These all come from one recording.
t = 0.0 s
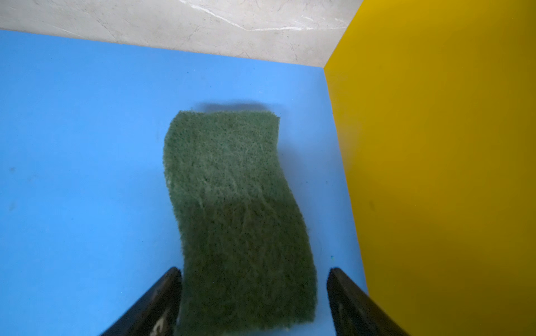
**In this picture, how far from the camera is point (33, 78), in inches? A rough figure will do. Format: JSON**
{"result_in": 5}

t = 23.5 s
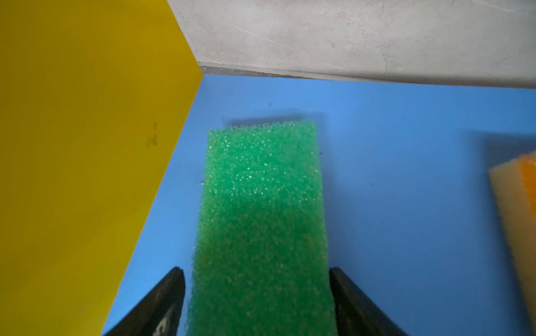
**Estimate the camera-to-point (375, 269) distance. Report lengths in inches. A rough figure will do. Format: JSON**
{"result_in": 4}

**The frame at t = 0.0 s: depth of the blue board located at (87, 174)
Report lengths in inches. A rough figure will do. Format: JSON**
{"result_in": 4}

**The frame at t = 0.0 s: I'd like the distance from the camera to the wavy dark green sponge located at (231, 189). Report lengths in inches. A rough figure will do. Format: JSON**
{"result_in": 4}

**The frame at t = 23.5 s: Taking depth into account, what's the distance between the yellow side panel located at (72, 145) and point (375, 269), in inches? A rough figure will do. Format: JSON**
{"result_in": 6}

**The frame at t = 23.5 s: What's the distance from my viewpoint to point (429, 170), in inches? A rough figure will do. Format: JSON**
{"result_in": 4}

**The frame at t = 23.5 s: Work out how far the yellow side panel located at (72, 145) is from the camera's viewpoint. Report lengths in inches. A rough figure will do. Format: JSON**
{"result_in": 3}

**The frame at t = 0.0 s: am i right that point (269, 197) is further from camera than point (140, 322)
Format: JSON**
{"result": true}

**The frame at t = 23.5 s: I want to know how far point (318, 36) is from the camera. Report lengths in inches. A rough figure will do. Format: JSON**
{"result_in": 12}

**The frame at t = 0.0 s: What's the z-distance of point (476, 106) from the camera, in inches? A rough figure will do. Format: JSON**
{"result_in": 3}

